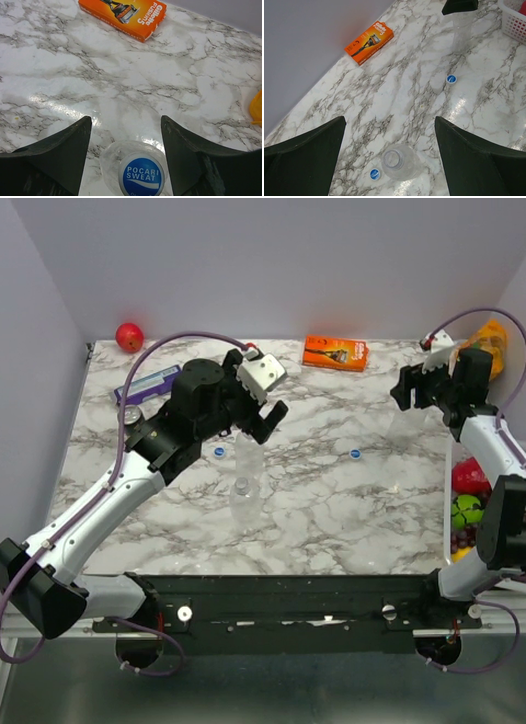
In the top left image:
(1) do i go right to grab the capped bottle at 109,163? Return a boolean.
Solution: false
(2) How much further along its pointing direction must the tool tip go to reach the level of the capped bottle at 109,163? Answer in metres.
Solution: Roughly 0.018 m ahead of the tips.
